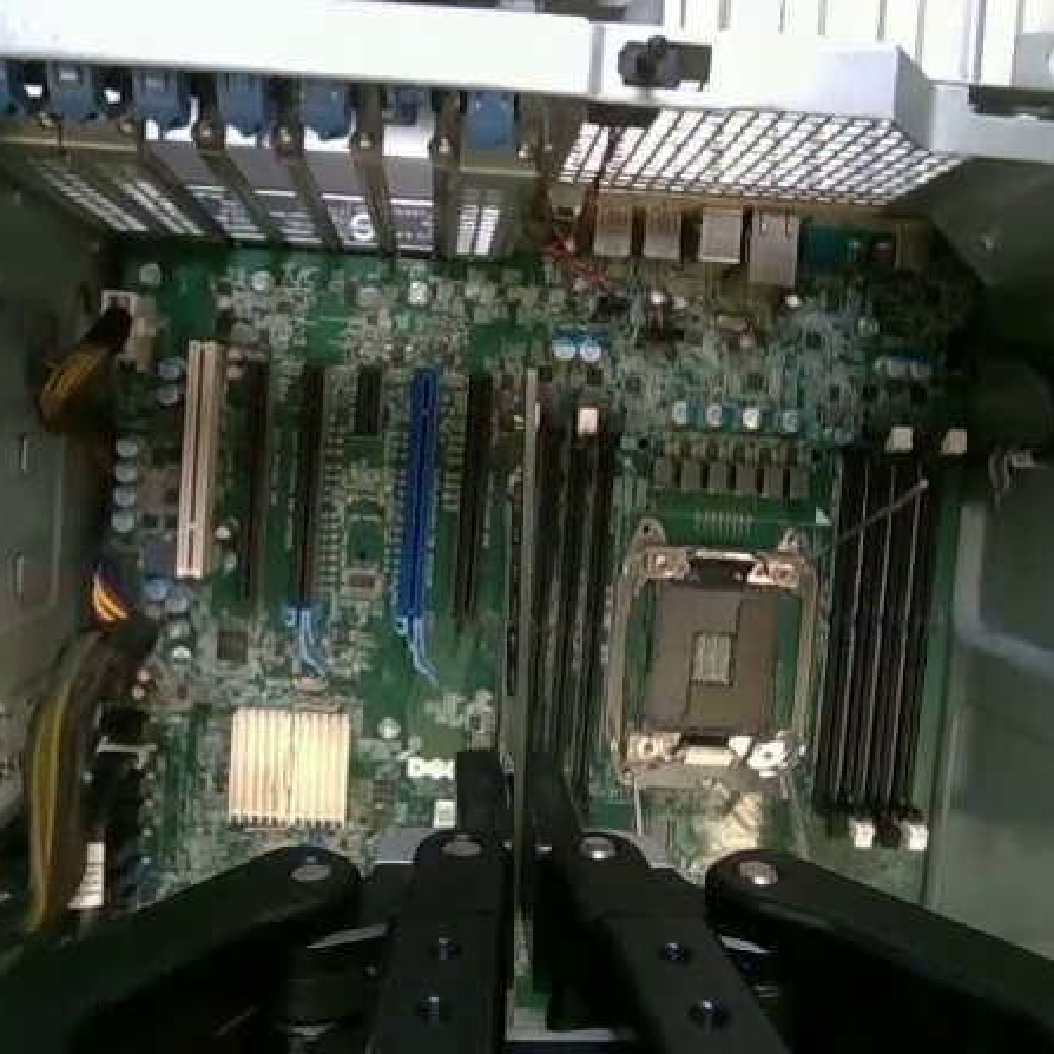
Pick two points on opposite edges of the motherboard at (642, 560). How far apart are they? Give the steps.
Real span ≈ 31.4 cm
Edges: (113, 564), (948, 559)
Span in pixels = √((948 − 113)² + (564 − 559)²) = 835 px
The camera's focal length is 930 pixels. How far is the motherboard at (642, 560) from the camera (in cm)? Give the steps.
Distance = focal length × real span / span in pixels = 930 × 31.4 / 835 = 35.0 cm
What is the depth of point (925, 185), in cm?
28.4
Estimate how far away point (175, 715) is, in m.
0.355
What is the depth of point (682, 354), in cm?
35.0
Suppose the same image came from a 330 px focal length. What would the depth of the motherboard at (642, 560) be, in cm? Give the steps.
Distance = focal length × real span / span in pixels = 330 × 31.4 / 835 = 12.4 cm
